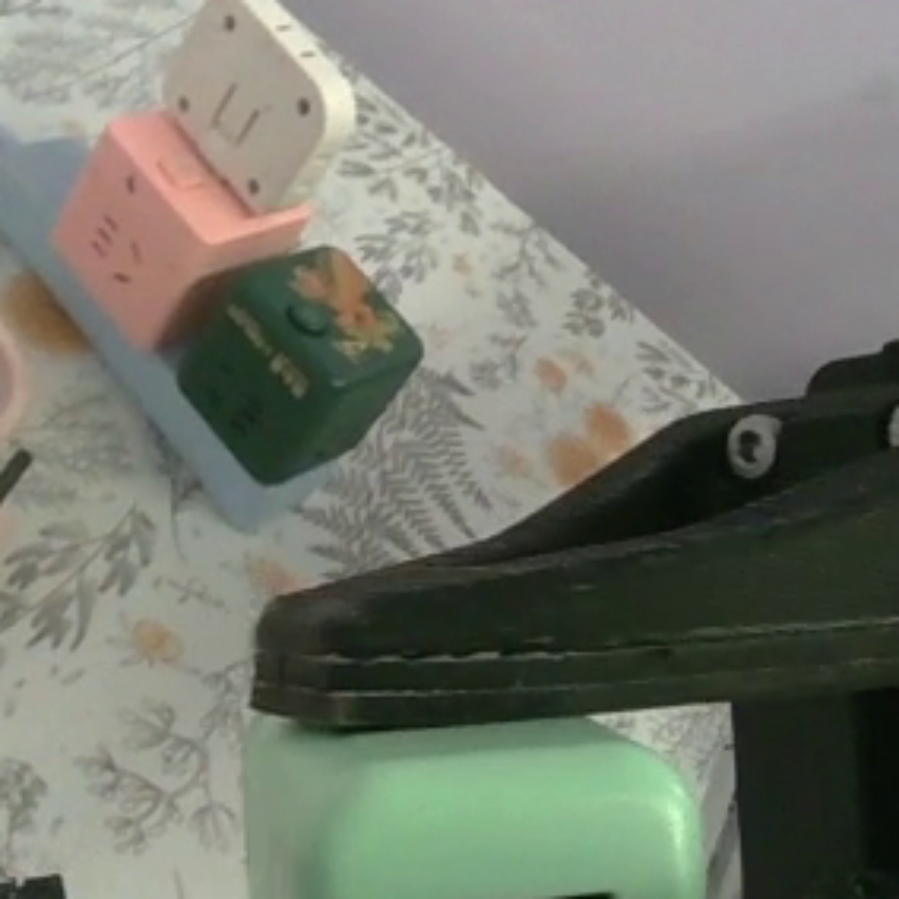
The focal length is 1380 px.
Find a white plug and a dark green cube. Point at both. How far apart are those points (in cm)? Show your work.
White plug: pixel (257, 87), depth ~ 45.2 cm
Dark green cube: pixel (305, 356), depth ~ 45.0 cm
Offset in the image plane ~ 9.0 cm
Depth offset = 45.2 - 45.0 = 0.2 cm
Straight-line distance = sqrt(offset in the image plane**2 + depth offset**2) = sqrt(9.0**2 + 0.2**2) = 9.0 cm
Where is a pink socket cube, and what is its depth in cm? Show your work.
Location: (163, 229)
Edges: (114, 319), (212, 171)
Apparent size = sqrt((212 - 114)**2 + (319 - 171)**2) = 178 px
Actual size ~ 6.4 cm
Depth = focal length * actual size / apparent size = 1380 * 6.4 / 178 = 49.6 cm
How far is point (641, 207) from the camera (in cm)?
77.8
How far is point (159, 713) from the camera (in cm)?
44.0
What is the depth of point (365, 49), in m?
0.797
